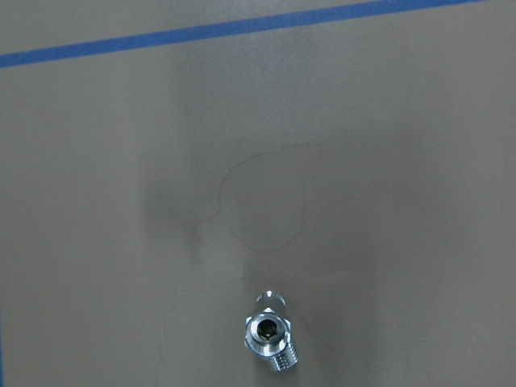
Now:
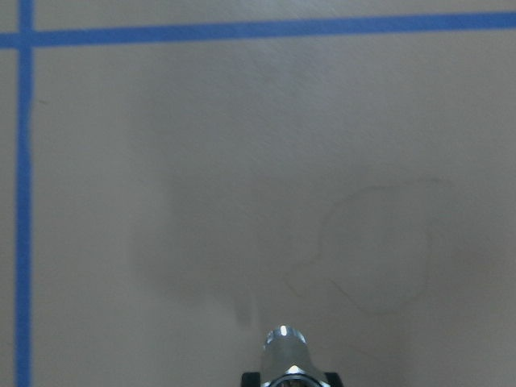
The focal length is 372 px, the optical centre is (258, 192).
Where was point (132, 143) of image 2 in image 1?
[66, 134]
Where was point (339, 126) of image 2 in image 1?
[230, 105]
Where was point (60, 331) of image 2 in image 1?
[21, 290]
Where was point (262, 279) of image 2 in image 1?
[177, 234]
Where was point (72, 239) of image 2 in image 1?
[25, 216]
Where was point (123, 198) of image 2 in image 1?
[62, 179]
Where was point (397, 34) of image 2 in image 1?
[271, 25]
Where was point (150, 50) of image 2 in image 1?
[73, 57]
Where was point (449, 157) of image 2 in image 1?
[320, 122]
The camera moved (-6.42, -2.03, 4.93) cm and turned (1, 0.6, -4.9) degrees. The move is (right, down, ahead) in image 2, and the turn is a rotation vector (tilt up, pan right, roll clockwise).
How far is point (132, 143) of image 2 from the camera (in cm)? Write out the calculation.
Match in image 1: (66, 134)
Lens distortion: small
Corrected for the turn = (66, 134) rotated by (-1, -0.6, 4.9) degrees = (67, 124)
Disparity in x = 67 − 132 = -65 px
Pixels from centre = 67 − 258 = -191 px
Depth = (focal length × move right − pixels from centre × move ahead) / disparity = (372 × (-6.42) − (-191) × 4.93) / (-65) = (-2388.24 − (-941.63)) / (-65) = -1446.61 / (-65) = 22.3 cm
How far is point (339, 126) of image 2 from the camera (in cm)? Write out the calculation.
Match in image 1: (230, 105)
Lens distortion: small
Corrected for the turn = (230, 105) rotated by (-1, -0.6, 4.9) degrees = (233, 110)
Disparity in x = 233 − 339 = -106 px
Pixels from centre = 233 − 258 = -25 px
Depth = (focal length × move right − pixels from centre × move ahead) / disparity = (372 × (-6.42) − (-25) × 4.93) / (-106) = (-2388.24 − (-123.25)) / (-106) = -2264.99 / (-106) = 21.4 cm
